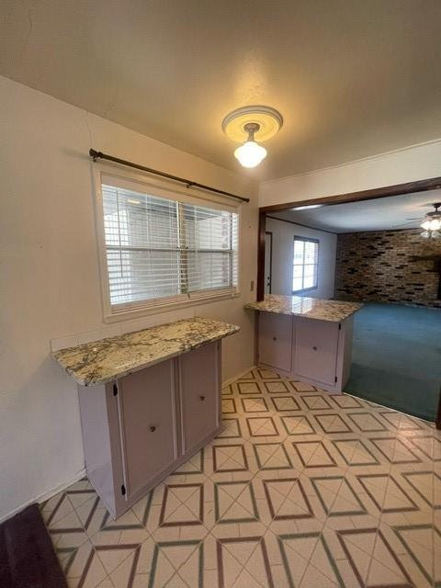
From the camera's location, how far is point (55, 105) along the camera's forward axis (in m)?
1.38

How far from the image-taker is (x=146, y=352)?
146 cm

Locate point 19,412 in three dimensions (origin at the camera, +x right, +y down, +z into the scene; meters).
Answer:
(-1.13, 0.67, 1.37)

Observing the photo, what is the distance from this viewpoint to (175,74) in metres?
1.21

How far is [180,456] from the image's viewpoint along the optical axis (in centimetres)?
172

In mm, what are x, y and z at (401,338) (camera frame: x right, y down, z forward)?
(3290, 812, 4426)

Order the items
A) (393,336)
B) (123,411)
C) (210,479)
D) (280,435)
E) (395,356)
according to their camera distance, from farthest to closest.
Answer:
(393,336), (395,356), (280,435), (210,479), (123,411)

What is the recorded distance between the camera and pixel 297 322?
9.30 feet

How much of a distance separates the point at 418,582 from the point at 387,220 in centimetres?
629

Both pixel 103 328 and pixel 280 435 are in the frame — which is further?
pixel 280 435

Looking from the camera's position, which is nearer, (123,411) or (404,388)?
(123,411)

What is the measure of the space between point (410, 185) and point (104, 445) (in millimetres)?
2896

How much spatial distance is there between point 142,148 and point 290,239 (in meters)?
4.39

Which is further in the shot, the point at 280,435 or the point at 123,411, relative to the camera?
the point at 280,435

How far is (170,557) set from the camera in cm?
119

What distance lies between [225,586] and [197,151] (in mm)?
2705

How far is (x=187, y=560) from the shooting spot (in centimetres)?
117

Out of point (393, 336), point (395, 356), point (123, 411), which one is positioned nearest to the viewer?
point (123, 411)

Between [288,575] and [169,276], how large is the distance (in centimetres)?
190

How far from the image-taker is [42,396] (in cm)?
145

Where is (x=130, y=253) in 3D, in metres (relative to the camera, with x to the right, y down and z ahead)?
(-0.67, -0.31, 1.82)

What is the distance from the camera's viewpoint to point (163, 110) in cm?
150

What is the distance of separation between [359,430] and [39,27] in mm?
3128
